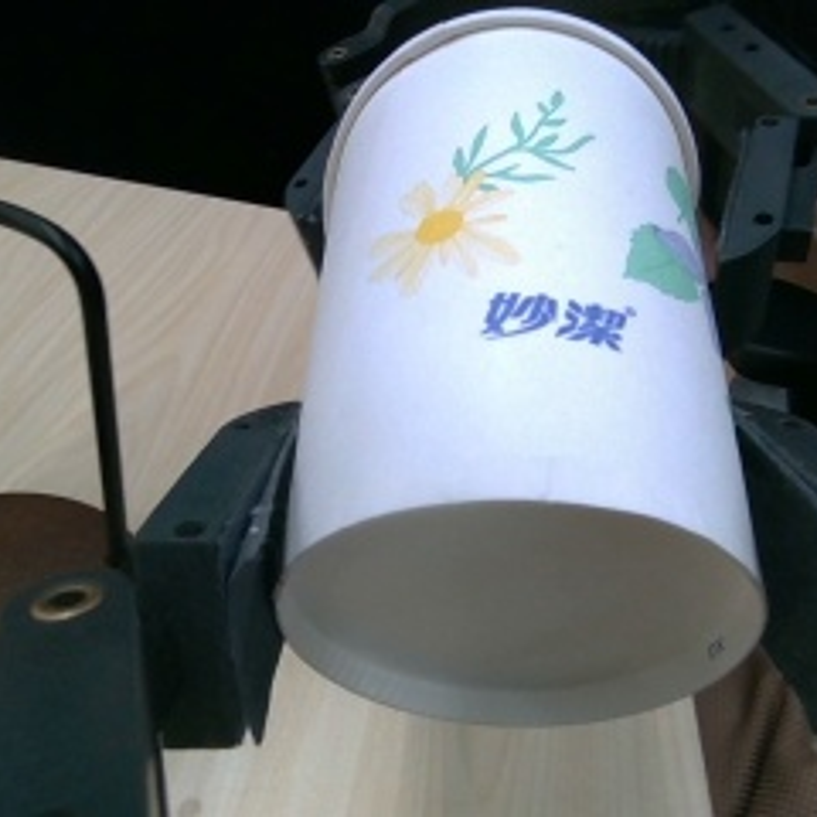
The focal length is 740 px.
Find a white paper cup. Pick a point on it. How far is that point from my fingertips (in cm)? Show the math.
Where the fingertips would meet: at (502, 458), depth ≈ 11.4 cm
White paper cup: at (522, 583), depth ≈ 7.1 cm
Ahead = object depth - fingertip depth = 7.1 - 11.4 = -4.3 cm
Right of the fingertips ≈ -0.2 cm
Down from the fingertips ≈ 0.9 cm
Distance = sqrt(ahead^2 + right^2 + down^2) = sqrt((-4.3)^2 + (-0.2)^2 + 0.9^2) = 4.4 cm
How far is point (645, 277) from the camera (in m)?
0.076
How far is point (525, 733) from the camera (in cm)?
23.3
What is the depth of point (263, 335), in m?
0.388
